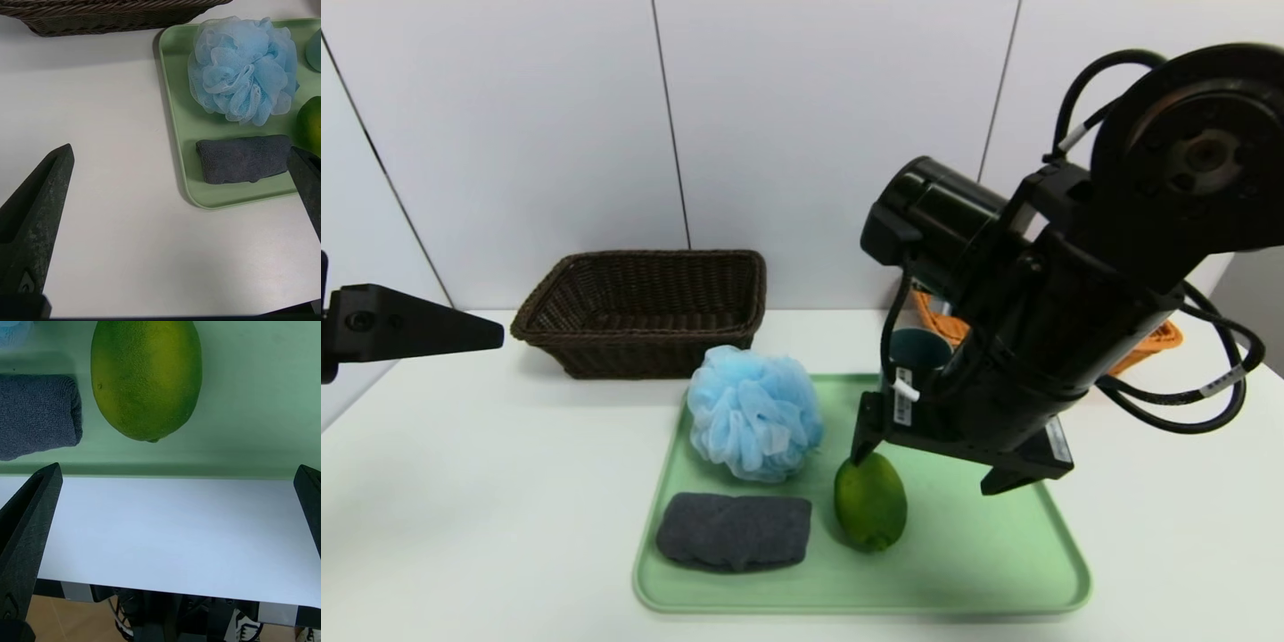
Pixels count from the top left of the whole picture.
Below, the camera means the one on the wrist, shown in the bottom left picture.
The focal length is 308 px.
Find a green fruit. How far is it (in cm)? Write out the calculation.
Position in the image: (146, 374)
Edges: (91, 379), (202, 379)
Apparent size = 202 - 91 = 111 px
Physical size ~ 6.2 cm
Distance = focal length * physical size / apparent size = 308 * 6.2 / 111 = 17.2 cm
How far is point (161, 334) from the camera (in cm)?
15.1
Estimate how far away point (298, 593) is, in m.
0.279
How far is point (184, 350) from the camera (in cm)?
15.7
